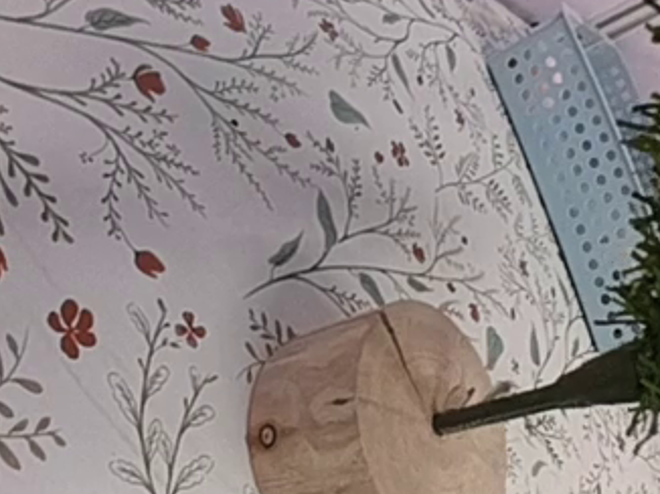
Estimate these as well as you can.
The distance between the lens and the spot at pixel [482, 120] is 51 centimeters.
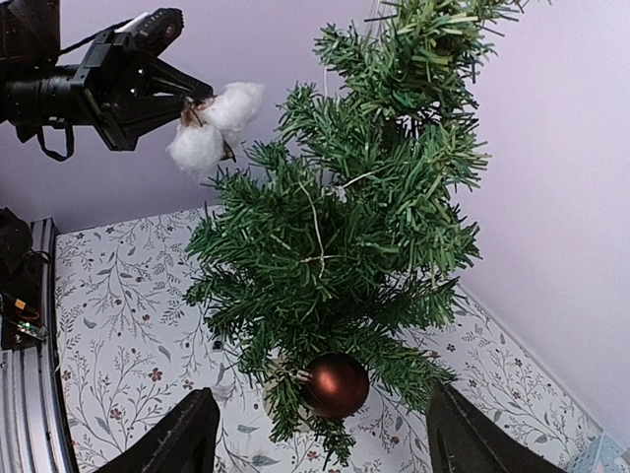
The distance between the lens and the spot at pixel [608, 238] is 40 centimeters.
